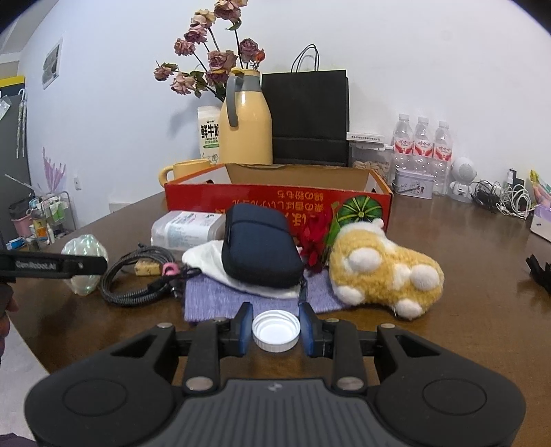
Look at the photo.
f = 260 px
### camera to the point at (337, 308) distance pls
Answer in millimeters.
Approximately 205 mm.

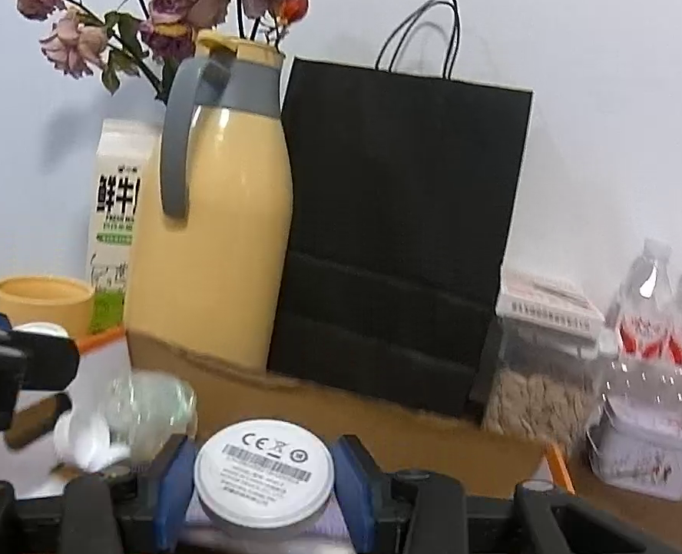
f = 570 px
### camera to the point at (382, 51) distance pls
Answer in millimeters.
Approximately 628 mm.

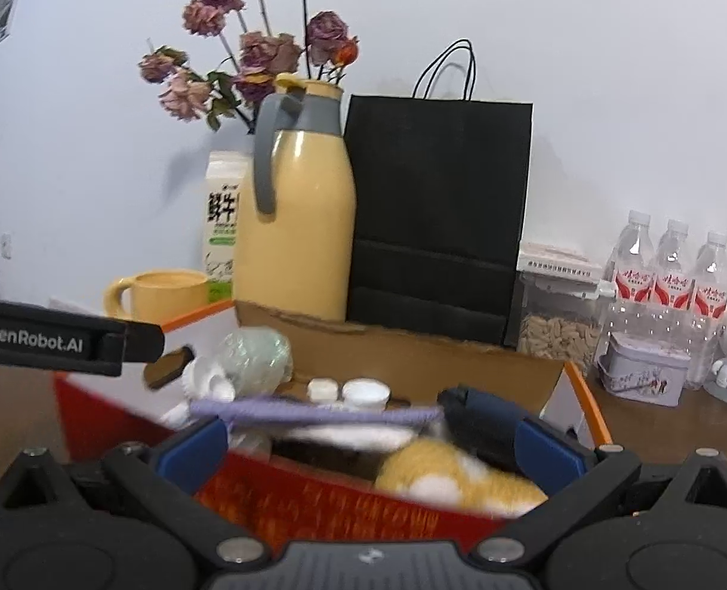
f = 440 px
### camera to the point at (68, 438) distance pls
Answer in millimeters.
Approximately 230 mm.

